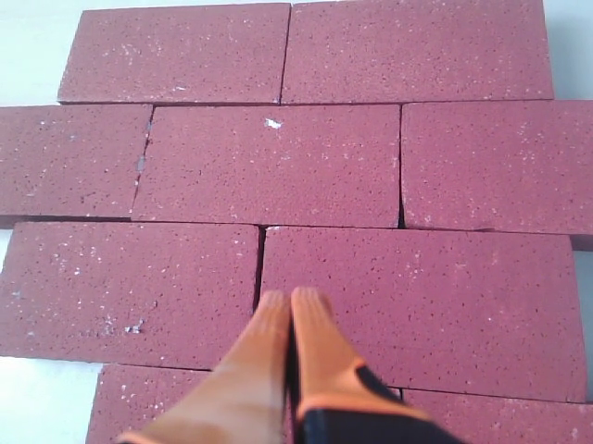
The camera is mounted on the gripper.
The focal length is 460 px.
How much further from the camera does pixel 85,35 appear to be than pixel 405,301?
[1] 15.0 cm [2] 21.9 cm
[1]
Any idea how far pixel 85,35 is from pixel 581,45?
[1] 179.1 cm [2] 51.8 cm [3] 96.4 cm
[2]
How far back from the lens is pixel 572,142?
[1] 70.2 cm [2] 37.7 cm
[2]
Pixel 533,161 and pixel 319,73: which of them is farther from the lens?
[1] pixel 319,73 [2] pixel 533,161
[1]
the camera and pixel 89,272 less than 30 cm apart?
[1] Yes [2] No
[2]
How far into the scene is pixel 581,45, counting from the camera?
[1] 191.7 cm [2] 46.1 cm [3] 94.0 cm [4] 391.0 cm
[2]
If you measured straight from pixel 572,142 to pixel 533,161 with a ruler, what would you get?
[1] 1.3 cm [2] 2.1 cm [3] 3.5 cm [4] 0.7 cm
[3]
